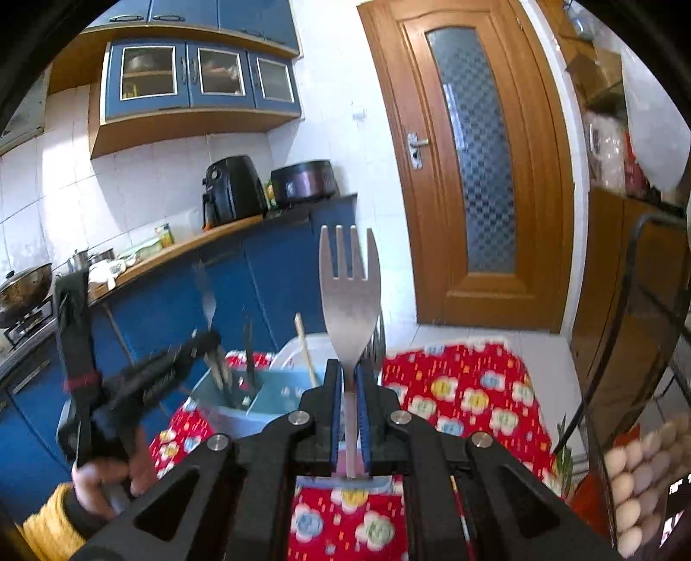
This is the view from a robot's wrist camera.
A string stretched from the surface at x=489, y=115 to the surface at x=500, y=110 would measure three inches.
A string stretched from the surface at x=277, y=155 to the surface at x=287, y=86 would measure eighteen inches.
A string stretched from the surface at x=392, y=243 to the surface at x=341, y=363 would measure fifty-two inches.
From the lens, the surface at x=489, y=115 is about thirty-three inches away.
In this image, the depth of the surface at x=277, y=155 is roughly fifty-seven inches.
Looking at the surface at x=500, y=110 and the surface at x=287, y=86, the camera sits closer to the surface at x=500, y=110.
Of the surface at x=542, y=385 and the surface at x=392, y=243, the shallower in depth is the surface at x=542, y=385.
